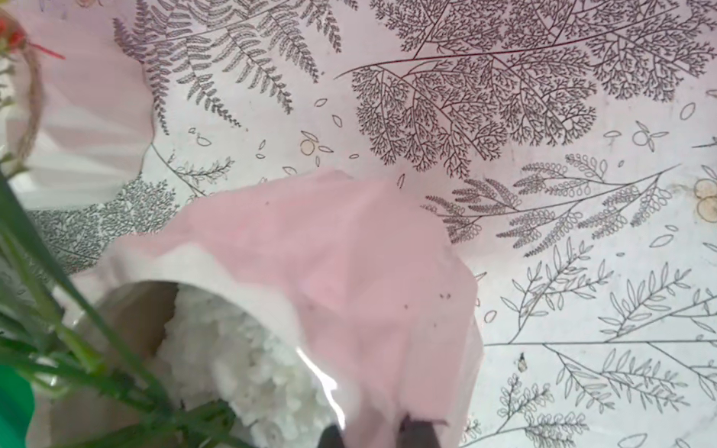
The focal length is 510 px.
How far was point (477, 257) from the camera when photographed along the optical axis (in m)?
0.230

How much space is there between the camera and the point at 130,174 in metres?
0.279

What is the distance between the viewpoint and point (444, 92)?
0.757ft

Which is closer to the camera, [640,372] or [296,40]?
[640,372]

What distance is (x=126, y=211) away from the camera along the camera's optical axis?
287 millimetres

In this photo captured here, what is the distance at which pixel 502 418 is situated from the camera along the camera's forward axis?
23.1 centimetres

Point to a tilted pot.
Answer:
[348,272]

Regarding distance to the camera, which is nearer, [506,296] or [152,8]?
[506,296]

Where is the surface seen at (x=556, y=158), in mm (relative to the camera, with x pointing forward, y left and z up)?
(218, -86, 27)

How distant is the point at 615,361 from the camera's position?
0.707 ft

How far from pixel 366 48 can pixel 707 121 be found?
0.487 feet

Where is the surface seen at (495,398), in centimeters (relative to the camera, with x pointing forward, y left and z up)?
(23.1, -6.0, -7.0)

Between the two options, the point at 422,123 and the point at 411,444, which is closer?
the point at 411,444

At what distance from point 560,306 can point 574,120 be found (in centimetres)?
7.4

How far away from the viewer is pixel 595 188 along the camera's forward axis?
21.4 cm

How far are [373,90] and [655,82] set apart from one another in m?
0.122

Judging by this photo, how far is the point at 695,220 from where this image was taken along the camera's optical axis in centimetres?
20.3

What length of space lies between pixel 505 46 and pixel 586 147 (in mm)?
54
